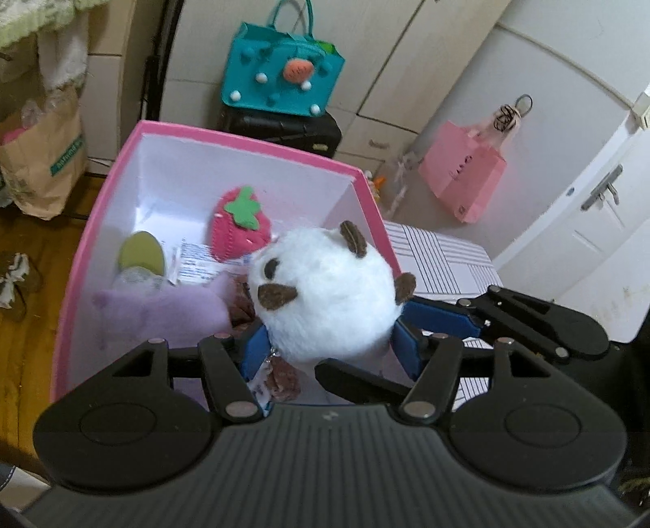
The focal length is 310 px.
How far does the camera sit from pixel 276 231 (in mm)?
307

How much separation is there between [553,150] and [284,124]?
2.611ft

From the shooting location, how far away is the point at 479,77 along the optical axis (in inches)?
36.82

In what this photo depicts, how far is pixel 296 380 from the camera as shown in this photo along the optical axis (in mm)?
189

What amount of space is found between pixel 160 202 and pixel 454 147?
979 mm

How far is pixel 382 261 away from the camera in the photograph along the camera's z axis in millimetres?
137

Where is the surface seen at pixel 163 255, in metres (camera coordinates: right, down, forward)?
(-0.135, 0.004, 0.222)

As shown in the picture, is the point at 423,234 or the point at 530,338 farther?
the point at 423,234

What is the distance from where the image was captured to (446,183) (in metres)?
0.988

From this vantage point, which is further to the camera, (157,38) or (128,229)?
(157,38)

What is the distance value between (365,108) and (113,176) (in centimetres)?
103.4

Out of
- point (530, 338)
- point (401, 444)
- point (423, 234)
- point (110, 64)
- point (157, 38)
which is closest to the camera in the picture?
point (401, 444)

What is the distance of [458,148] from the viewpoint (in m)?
0.941

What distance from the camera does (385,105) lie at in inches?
40.80

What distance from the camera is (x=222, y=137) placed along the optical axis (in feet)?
0.708

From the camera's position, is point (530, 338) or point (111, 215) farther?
point (111, 215)

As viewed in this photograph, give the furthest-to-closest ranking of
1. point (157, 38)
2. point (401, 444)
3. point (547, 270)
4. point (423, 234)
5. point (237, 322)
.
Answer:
1. point (547, 270)
2. point (157, 38)
3. point (423, 234)
4. point (237, 322)
5. point (401, 444)

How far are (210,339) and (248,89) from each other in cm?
72.7

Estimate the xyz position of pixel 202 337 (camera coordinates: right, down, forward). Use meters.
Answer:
(-0.068, 0.047, 0.151)

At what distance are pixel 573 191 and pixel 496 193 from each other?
273 millimetres

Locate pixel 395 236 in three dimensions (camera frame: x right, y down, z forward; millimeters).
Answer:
(95, -20, 420)

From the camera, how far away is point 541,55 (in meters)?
0.674

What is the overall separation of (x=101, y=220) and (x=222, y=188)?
12.9 cm
